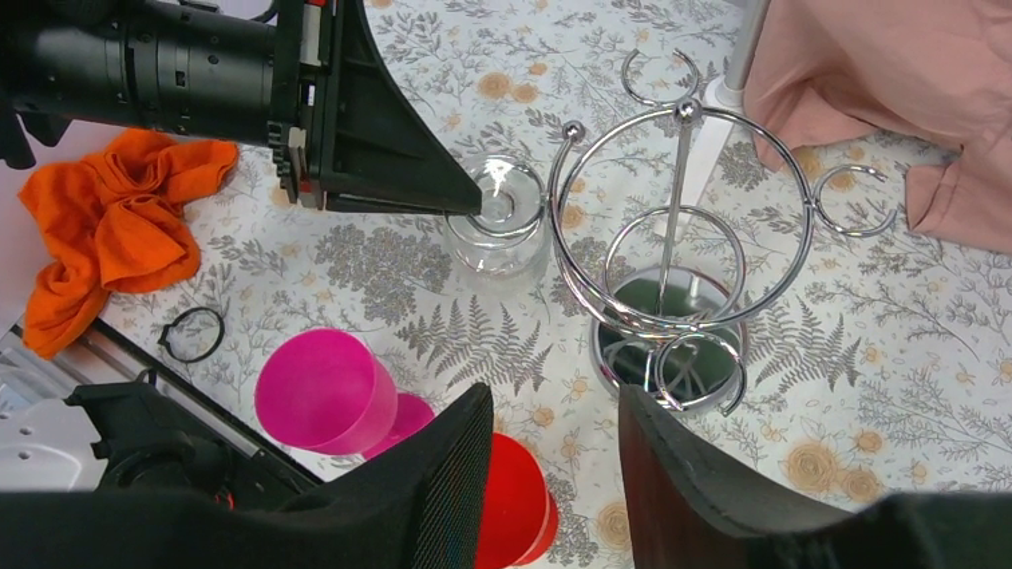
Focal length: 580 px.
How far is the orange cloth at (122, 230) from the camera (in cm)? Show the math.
Real size ~ 15.2 cm
Edge pixels: (81, 160), (156, 288)
Size in the image = sqrt((156 - 81)**2 + (288 - 160)**2) = 148 px
Distance from the camera = focal length * real size / size in the image = 580 * 15.2 / 148 = 59.6 cm
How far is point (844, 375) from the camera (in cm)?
52.4
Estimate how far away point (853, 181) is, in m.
0.60
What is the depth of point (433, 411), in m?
0.55
